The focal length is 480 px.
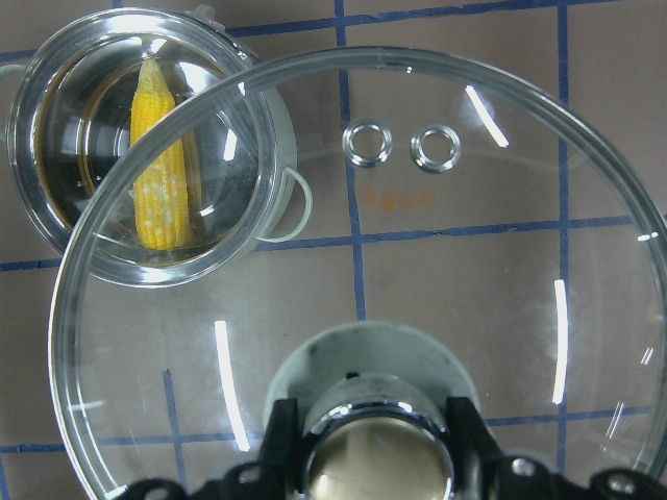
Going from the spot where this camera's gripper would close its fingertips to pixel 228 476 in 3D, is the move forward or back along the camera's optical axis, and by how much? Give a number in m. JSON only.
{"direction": "back", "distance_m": 0.049}

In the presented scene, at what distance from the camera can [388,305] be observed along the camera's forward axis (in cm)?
56.7

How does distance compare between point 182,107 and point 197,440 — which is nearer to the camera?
point 182,107

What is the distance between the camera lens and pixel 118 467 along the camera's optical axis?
204 mm

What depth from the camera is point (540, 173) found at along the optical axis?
1.756 ft

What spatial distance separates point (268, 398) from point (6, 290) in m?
0.571

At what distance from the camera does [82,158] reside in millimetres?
482

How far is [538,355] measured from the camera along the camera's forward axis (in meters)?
0.567

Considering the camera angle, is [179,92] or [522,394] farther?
[522,394]

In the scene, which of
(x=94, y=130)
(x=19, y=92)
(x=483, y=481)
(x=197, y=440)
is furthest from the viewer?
(x=197, y=440)

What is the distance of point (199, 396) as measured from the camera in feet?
1.668

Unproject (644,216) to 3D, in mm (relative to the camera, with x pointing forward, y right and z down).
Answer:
(179, 114, -13)

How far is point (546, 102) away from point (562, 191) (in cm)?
40.5

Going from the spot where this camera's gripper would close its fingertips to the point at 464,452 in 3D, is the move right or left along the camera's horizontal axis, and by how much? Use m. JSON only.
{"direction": "right", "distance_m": 0.024}

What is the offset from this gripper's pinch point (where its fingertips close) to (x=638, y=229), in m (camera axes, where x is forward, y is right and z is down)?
(0.021, 0.102, -0.065)

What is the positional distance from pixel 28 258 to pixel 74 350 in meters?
0.461

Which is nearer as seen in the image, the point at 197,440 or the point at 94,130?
the point at 94,130

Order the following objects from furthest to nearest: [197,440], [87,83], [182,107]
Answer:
[197,440]
[87,83]
[182,107]

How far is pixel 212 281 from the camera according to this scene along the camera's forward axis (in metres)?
0.483

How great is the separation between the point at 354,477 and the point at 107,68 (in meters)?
0.456

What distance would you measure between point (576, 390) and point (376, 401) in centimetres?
44.2

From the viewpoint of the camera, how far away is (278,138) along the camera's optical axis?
41.9 centimetres

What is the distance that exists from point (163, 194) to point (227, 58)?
0.128 m

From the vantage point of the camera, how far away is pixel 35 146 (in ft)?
1.417

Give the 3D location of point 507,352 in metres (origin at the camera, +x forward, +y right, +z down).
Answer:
(0.568, 0.201, 0.120)

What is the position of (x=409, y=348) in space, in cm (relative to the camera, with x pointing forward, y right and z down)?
(15.0, 2.3, 3.1)

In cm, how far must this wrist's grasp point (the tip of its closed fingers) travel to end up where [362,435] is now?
3.4
